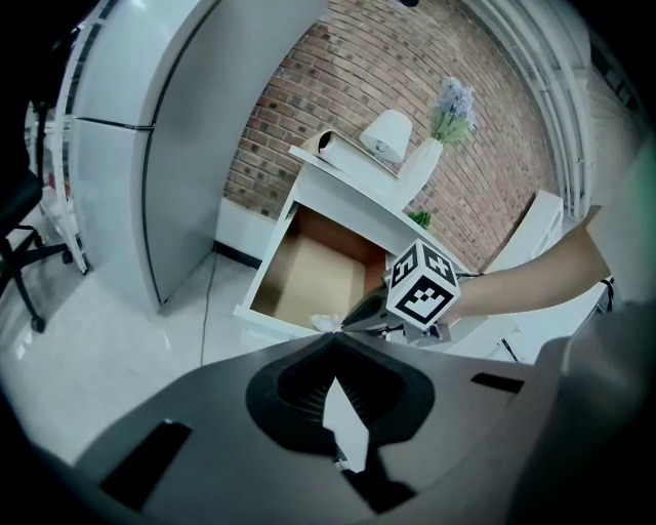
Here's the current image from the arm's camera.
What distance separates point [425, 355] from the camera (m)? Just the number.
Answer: 0.07
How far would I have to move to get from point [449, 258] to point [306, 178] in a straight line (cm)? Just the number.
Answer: 37
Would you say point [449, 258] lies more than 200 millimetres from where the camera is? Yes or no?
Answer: yes
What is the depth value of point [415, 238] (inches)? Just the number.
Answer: 14
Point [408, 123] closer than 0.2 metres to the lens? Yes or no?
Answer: no
